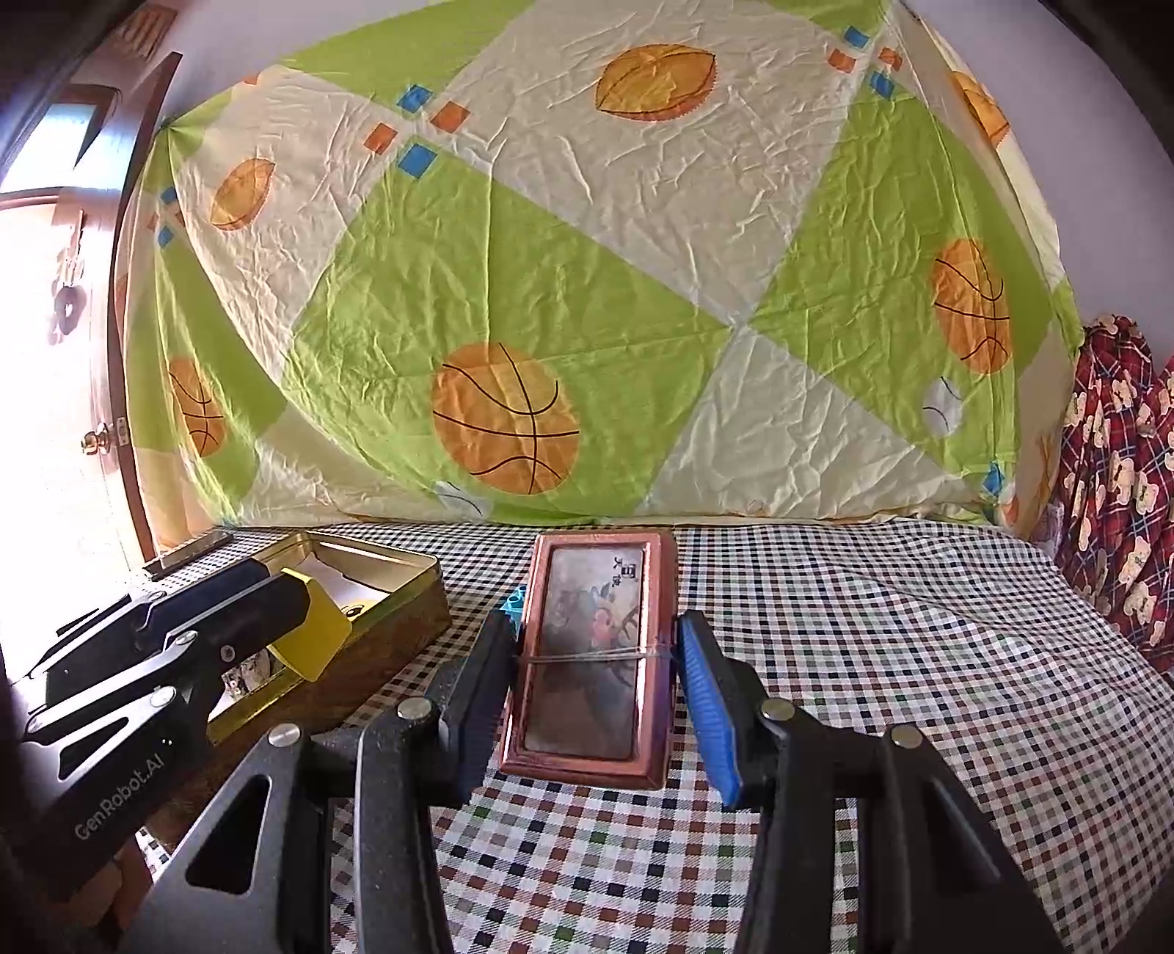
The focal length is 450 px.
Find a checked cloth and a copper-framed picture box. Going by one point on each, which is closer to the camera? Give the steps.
Checked cloth: pixel (955, 630), depth ~ 24.2 cm
Copper-framed picture box: pixel (593, 690), depth ~ 10.3 cm
Depths: 10.3 < 24.2
Closer to the camera: copper-framed picture box
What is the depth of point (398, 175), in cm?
36.2
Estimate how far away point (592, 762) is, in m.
0.093
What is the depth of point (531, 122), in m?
0.338
